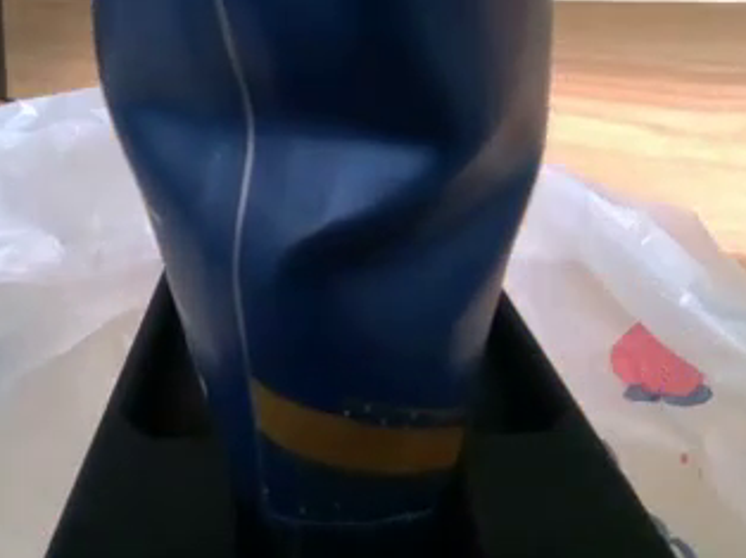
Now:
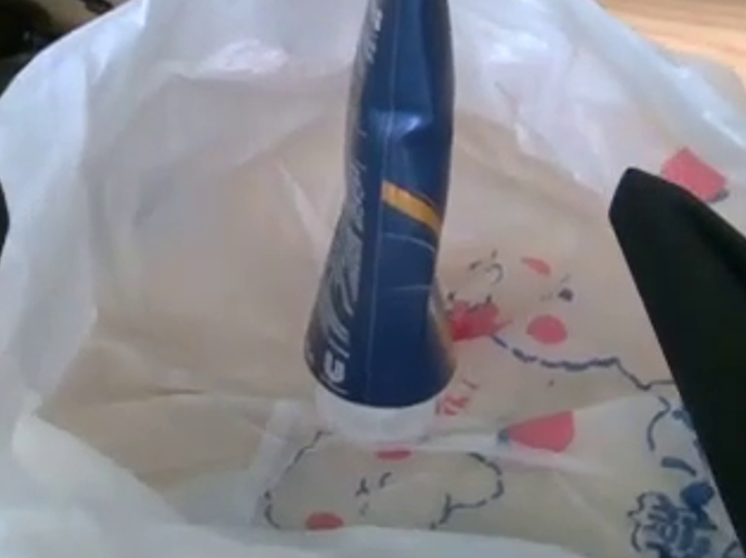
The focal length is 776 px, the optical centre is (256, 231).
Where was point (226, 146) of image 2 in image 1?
[7, 360]
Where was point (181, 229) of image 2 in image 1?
out of view
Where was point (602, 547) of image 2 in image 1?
out of view
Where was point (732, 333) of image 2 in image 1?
on the gripper
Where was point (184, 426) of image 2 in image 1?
out of view
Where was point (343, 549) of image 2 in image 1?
out of view
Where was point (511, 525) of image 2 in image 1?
out of view
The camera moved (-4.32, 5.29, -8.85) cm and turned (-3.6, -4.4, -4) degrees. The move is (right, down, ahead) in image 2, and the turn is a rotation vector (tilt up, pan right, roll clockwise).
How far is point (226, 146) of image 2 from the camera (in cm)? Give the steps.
Same point in image 1: (7, 360)
Lens distortion: small
Corrected for the turn = (7, 360) rotated by (3.6, 4.4, 4) degrees = (66, 293)
Disparity in x = 66 − 226 = -160 px
Pixels from centre = 66 − 256 = -190 px
Depth = (focal length × move right − pixels from centre × move ahead) ÷ disparity = (776 × (-4.32) − (-190) × (-8.85)) ÷ (-160) = (-3352.32 − 1681.5) ÷ (-160) = -5033.82 ÷ (-160) = 31.5 cm
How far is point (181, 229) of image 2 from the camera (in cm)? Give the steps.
Same point in image 1: out of view, so can't triangulate
Depth ≈ 33.0 cm
